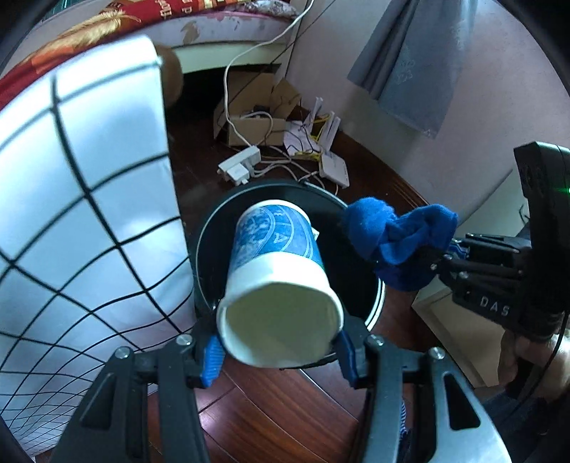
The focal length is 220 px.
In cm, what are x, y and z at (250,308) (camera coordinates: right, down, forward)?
(-1.2, 2.7, 8.7)

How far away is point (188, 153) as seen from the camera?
647 mm

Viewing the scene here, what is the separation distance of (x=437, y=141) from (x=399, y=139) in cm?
14.5

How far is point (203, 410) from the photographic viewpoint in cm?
31.7

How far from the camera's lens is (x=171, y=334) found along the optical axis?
0.169 metres

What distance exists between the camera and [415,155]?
61.6cm

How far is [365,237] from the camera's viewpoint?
0.166 m

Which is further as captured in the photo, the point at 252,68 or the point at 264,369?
the point at 252,68

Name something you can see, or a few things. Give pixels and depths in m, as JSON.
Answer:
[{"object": "crushable cup", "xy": [281, 270], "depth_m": 0.078}, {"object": "bin", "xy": [374, 306], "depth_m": 0.234}]

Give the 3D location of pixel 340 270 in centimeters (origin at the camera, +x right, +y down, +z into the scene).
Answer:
(10.0, 4.5, 34.4)

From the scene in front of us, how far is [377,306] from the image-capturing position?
0.233m

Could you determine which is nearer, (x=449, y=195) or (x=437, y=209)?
(x=437, y=209)

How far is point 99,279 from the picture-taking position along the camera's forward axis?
0.089m

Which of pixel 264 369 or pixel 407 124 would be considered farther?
pixel 407 124

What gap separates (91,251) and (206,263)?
0.189 m

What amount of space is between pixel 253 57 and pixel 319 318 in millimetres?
889

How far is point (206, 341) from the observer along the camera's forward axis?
0.078 m

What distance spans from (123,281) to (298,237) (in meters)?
0.103
